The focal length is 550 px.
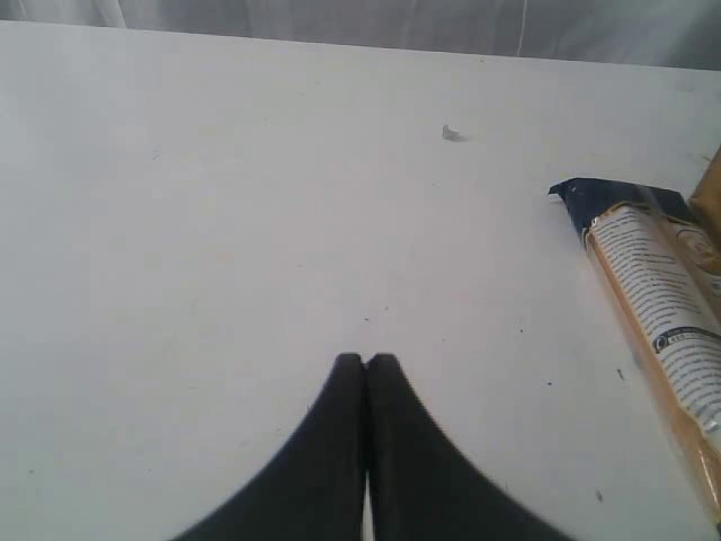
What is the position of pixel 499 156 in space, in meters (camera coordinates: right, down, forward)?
(0.124, -0.079, 0.491)

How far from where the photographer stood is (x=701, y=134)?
0.532m

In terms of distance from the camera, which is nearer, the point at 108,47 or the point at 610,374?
the point at 610,374

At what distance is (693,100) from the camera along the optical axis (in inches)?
23.48

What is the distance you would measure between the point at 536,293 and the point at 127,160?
1.127 feet

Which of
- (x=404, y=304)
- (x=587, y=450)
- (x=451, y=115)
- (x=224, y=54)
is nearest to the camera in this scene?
(x=587, y=450)

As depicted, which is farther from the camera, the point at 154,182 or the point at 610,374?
the point at 154,182

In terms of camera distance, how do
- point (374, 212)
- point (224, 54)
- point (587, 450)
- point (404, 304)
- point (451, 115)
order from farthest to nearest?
point (224, 54) → point (451, 115) → point (374, 212) → point (404, 304) → point (587, 450)

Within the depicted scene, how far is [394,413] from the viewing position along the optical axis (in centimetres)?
9.0

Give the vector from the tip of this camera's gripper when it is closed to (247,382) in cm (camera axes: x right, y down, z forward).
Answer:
(-6.0, 4.0, 17.2)

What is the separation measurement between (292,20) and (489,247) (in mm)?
537

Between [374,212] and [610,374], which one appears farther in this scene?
[374,212]

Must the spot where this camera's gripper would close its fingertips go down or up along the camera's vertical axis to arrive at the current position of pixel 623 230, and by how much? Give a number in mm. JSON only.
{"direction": "up", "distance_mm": 42}

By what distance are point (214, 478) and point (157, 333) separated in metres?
0.100

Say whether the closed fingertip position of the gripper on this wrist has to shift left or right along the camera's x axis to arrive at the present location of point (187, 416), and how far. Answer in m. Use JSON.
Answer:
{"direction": "left", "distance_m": 0.086}

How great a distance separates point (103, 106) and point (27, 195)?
0.523ft

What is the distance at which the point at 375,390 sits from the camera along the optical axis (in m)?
0.098

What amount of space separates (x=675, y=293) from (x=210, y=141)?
38.2 centimetres

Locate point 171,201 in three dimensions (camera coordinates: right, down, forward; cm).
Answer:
(-14.2, -3.4, 42.2)

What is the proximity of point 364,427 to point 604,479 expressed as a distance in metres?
0.213

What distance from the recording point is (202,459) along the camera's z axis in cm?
25.8

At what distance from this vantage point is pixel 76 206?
0.414 m

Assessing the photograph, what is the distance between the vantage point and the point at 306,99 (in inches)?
22.69

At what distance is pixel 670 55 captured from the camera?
0.748m

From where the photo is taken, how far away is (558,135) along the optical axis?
523 millimetres

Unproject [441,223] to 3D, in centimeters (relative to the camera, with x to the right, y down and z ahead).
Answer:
(6.0, -1.6, 40.8)

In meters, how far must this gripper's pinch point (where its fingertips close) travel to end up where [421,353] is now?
0.195
